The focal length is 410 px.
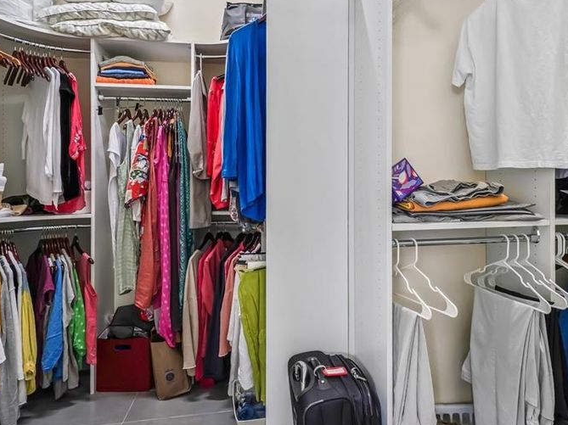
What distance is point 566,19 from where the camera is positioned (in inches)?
50.7

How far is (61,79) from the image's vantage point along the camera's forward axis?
2325 millimetres

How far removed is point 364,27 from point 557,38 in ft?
2.12

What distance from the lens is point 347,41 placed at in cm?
158

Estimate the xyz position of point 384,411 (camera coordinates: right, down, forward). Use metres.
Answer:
(0.33, 0.66, 1.38)

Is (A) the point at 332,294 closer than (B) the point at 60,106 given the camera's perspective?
Yes

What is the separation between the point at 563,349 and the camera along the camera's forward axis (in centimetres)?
149

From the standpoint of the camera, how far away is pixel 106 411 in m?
2.33

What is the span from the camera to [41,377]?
2402mm

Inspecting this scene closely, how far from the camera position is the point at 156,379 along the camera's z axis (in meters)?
2.46

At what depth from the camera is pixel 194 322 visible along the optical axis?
2.42 metres

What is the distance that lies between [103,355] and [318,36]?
2186 millimetres

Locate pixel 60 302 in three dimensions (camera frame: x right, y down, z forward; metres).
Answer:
(-1.21, 0.48, 2.31)

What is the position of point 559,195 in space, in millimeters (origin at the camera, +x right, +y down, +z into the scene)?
(1129, -71, 1624)

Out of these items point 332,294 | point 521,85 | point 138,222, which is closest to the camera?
point 521,85

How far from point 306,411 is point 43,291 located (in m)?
1.68

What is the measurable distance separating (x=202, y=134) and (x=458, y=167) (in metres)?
1.41

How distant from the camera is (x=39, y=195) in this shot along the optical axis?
2.33 m

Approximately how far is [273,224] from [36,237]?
1.94m

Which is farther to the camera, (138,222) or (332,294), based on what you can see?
(138,222)

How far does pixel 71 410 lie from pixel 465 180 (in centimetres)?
237

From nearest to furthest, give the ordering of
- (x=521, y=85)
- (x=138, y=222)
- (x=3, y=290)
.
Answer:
1. (x=521, y=85)
2. (x=3, y=290)
3. (x=138, y=222)
